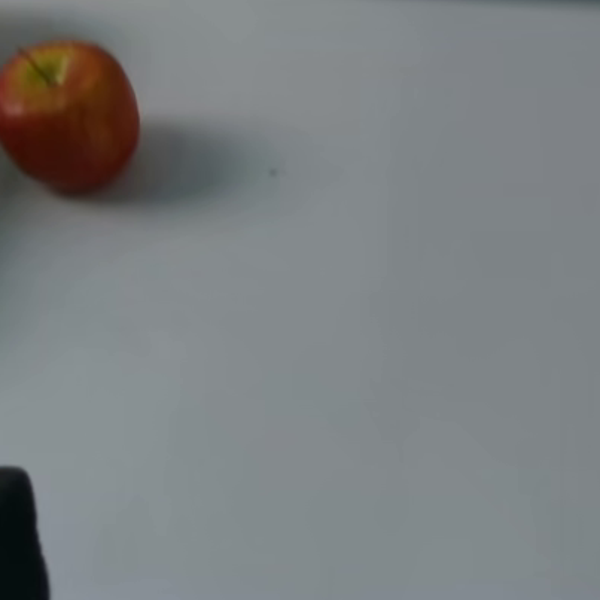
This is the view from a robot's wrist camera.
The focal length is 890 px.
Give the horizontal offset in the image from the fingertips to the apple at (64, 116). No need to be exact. 16 cm left, approximately.
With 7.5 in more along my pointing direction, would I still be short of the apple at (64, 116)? yes
